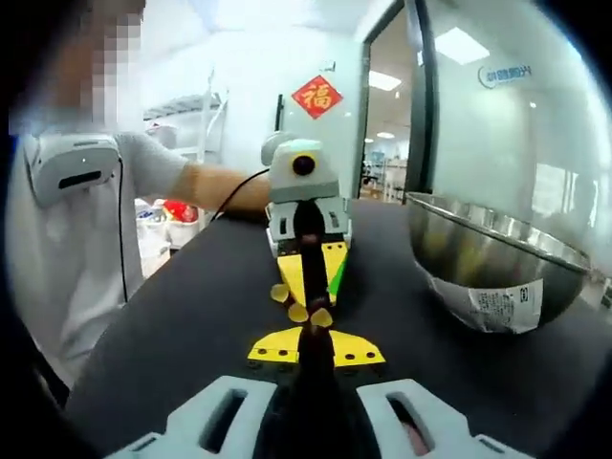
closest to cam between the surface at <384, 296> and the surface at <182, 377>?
the surface at <182, 377>
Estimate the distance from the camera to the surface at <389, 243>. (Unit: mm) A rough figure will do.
about 297 millimeters
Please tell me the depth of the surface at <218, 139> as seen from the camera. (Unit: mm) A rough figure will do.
about 1741 millimeters
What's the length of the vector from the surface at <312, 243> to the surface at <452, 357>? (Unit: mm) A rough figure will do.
about 172 millimeters
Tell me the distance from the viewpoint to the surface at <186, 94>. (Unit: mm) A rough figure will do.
about 1335 millimeters
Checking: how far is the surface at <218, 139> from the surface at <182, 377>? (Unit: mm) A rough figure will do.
about 2170 millimeters
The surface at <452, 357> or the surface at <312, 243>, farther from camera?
the surface at <312, 243>
